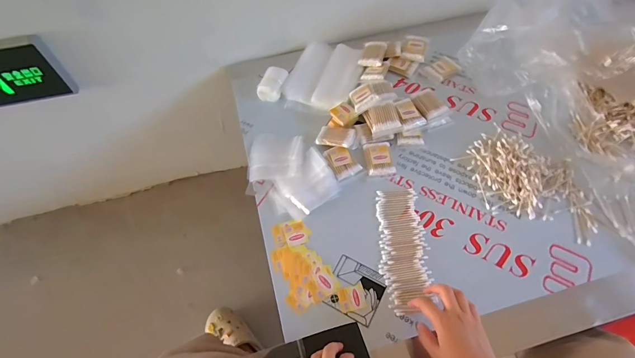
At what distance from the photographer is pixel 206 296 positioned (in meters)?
1.01

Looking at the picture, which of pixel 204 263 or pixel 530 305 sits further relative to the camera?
pixel 204 263

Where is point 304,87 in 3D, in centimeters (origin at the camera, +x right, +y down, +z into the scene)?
(-3.0, -21.6, 79.3)

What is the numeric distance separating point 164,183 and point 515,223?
1.04m

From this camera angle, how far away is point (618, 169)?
0.65 meters

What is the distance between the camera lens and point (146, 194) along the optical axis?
1.14m

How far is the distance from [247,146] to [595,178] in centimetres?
69.3

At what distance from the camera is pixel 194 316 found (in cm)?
98.2

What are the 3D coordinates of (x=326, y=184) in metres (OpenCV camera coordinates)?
(0.018, 0.010, 0.651)

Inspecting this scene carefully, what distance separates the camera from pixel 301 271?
0.59 metres

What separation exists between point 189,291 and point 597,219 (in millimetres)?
1016

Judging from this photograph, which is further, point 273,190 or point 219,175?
point 219,175

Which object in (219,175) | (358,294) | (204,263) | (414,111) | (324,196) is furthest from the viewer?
(219,175)

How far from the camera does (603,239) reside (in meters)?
0.59

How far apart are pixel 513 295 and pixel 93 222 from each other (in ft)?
3.90

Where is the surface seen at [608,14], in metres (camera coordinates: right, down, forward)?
(0.564, -0.319, 0.650)

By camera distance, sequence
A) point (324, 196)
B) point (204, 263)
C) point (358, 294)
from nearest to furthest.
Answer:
point (358, 294) < point (324, 196) < point (204, 263)

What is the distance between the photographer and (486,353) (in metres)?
0.44

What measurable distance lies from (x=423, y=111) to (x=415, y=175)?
0.503 ft

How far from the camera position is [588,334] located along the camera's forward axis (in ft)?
1.82

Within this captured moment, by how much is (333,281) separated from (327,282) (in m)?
0.01

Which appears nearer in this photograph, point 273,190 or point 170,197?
point 273,190

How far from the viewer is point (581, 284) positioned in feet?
1.84
